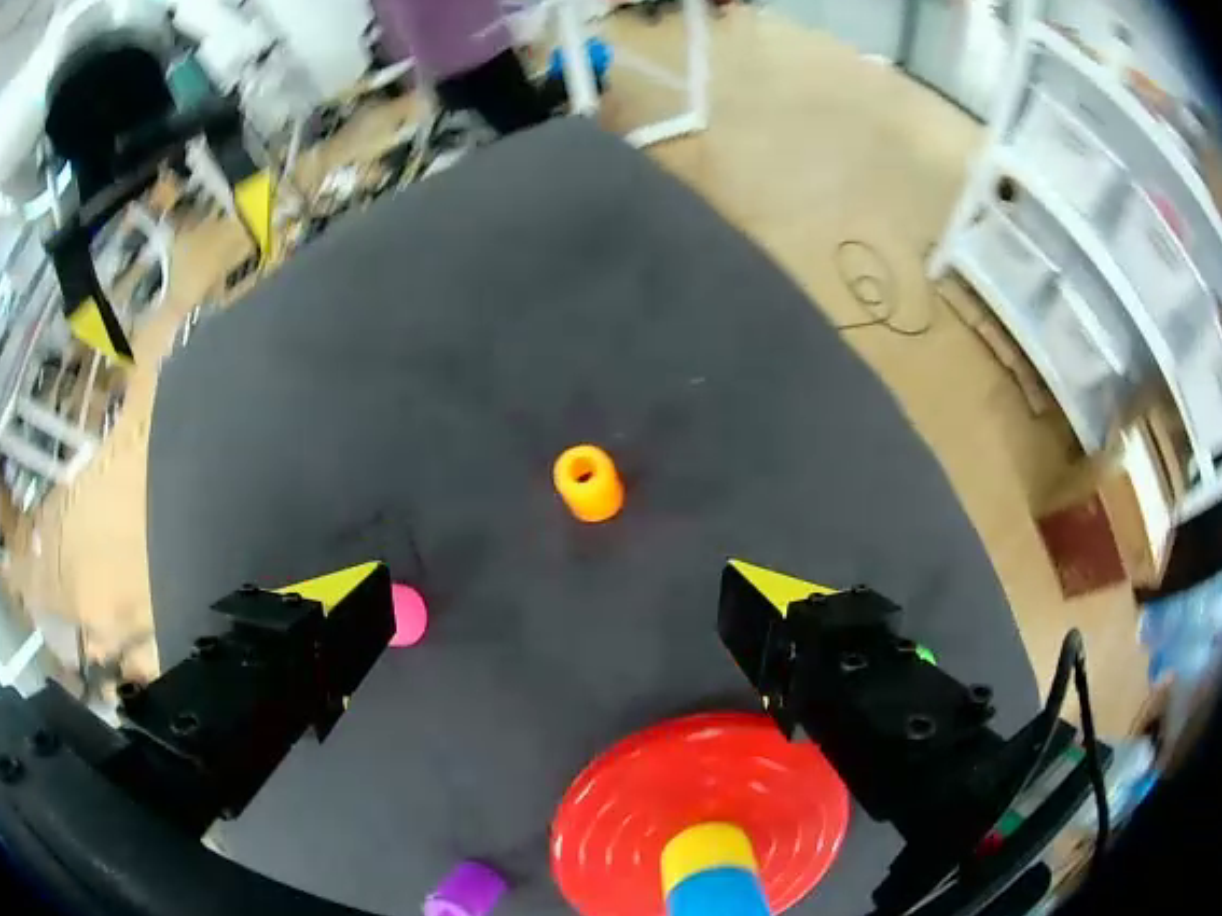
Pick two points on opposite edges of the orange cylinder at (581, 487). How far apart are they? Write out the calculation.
Actual span ~ 2.9 cm
Edges: (562, 497), (614, 471)
Span in pixels = sqrt((614 - 562)**2 + (497 - 471)**2) = 58 px
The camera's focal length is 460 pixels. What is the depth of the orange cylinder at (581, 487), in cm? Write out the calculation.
Distance = focal length * actual span / span in pixels = 460 * 2.9 / 58 = 23.0 cm
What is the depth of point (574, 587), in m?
0.253
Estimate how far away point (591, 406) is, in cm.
30.3
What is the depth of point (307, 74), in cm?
217.8
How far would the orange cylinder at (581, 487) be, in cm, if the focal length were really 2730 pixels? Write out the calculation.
Distance = focal length * actual span / span in pixels = 2730 * 2.9 / 58 = 136.5 cm
